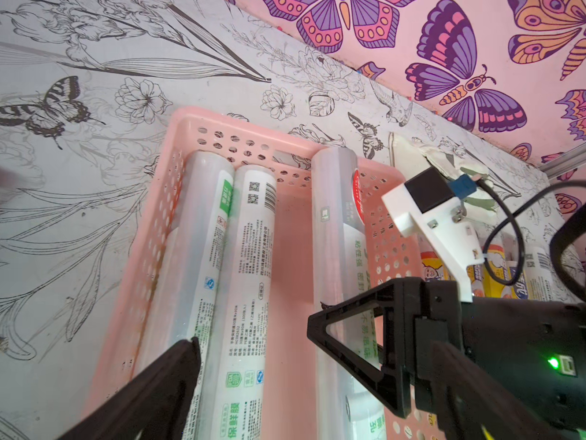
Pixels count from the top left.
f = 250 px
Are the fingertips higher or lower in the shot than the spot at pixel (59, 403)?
higher
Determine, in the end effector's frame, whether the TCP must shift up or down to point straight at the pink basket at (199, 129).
up
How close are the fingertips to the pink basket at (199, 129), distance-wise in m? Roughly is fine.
0.21 m
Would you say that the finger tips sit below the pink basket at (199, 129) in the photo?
yes
